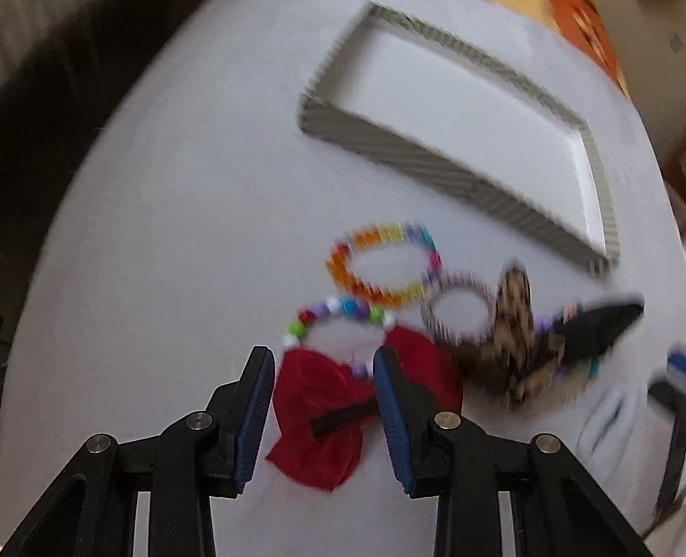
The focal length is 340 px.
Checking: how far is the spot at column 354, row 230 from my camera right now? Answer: Close to 22.9 centimetres.
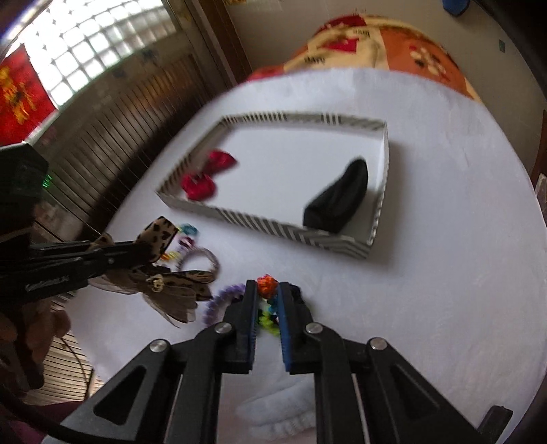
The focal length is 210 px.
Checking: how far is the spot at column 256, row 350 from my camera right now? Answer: Close to 18.3 centimetres.
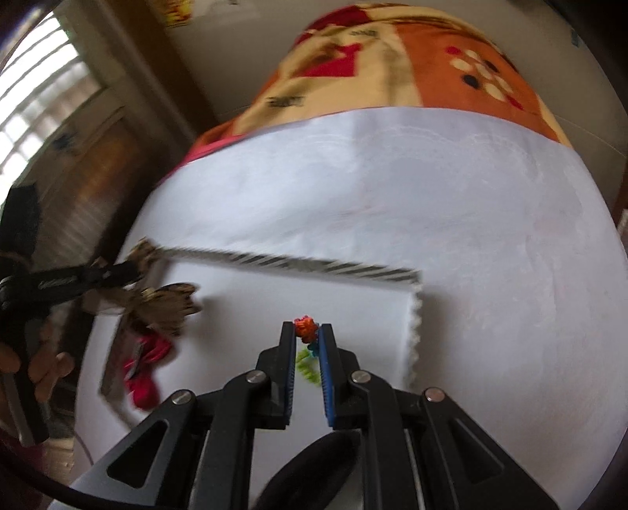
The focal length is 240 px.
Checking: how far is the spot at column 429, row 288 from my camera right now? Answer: Close to 18.9 centimetres.
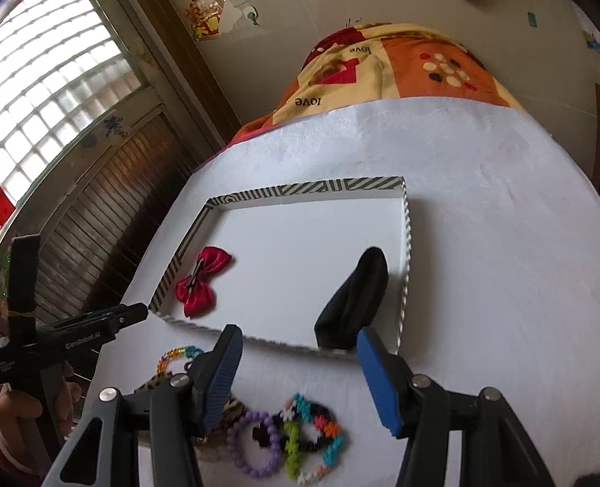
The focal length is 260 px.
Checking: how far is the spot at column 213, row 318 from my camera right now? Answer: Close to 30.4 centimetres.
